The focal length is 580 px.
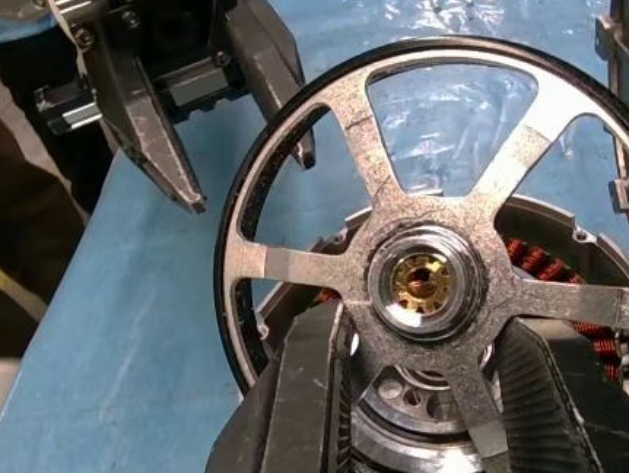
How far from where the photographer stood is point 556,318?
87mm

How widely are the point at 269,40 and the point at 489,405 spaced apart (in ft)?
0.38

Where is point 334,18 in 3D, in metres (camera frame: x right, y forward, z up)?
(0.012, 0.332, 0.123)

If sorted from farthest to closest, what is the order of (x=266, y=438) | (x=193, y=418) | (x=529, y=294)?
(x=193, y=418) > (x=529, y=294) > (x=266, y=438)

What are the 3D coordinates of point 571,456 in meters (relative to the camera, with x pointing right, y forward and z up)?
(0.029, 0.061, -0.025)

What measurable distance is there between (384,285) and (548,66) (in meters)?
0.05

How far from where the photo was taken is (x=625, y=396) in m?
0.07

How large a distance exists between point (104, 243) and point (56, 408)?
7.7cm

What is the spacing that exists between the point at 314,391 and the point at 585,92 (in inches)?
2.64

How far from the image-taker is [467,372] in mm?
91

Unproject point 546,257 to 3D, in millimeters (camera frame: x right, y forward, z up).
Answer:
(60, 145, -5)

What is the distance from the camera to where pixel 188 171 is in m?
0.14

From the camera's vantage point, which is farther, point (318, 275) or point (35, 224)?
point (35, 224)

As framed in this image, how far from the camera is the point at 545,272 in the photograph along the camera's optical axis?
0.471ft

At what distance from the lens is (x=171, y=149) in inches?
5.82

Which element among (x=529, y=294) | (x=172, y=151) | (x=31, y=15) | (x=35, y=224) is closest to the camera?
(x=529, y=294)

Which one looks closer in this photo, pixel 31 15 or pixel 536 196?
pixel 536 196

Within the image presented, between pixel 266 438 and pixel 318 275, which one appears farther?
pixel 318 275

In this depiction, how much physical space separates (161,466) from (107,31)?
12.7cm

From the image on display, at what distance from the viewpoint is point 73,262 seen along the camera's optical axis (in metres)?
0.25

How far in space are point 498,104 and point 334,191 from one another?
79mm

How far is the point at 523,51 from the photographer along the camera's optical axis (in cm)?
9.6

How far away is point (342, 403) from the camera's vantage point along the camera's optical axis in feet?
0.24
